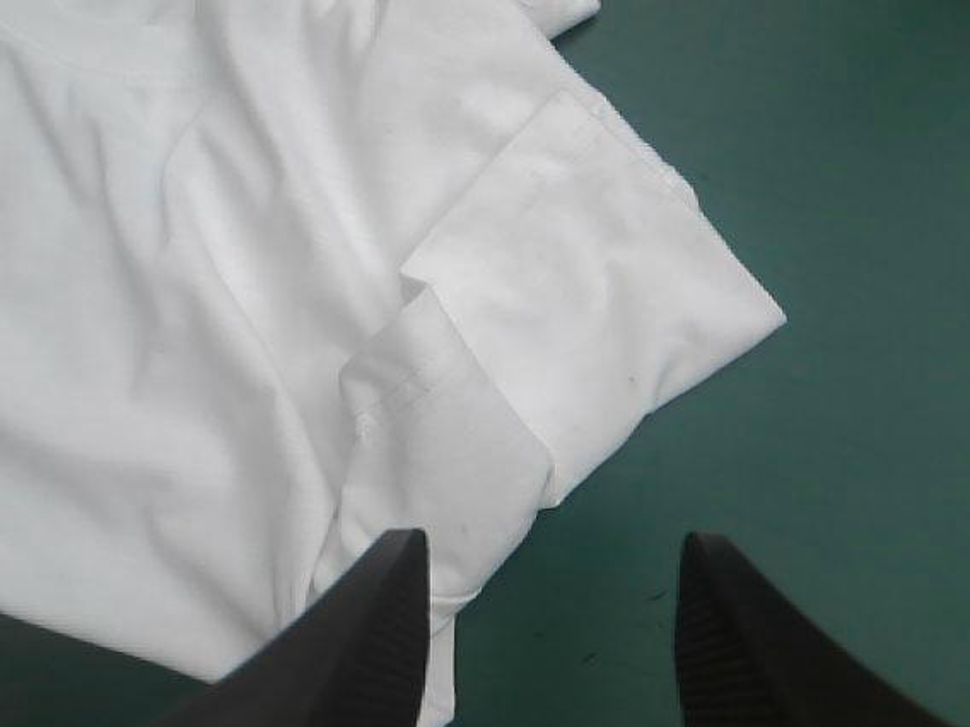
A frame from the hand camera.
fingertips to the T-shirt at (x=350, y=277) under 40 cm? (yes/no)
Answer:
yes
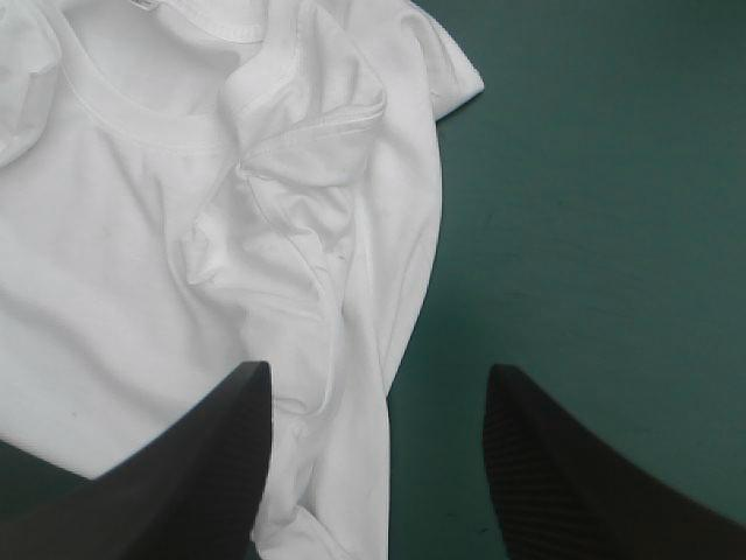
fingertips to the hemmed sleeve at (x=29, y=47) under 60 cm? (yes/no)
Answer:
yes
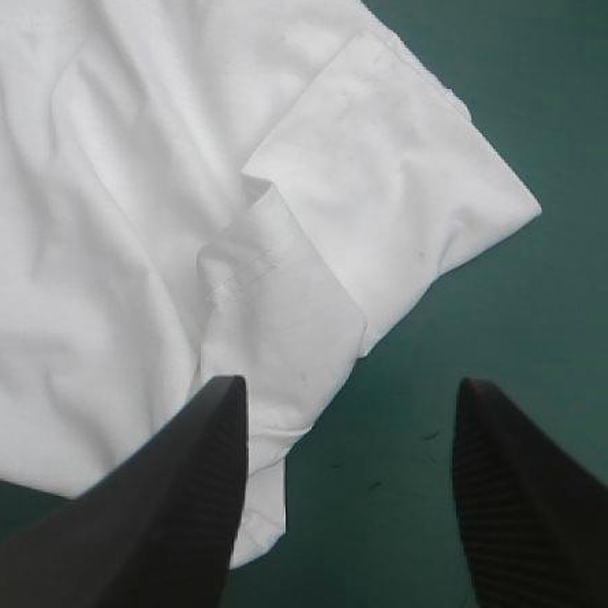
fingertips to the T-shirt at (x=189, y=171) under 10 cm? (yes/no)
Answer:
no
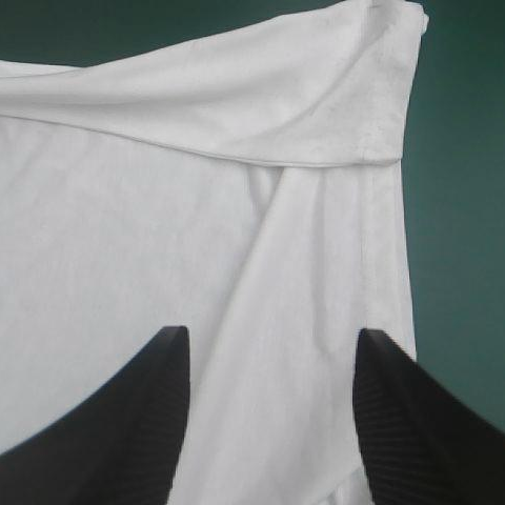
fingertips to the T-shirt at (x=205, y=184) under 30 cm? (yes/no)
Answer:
yes
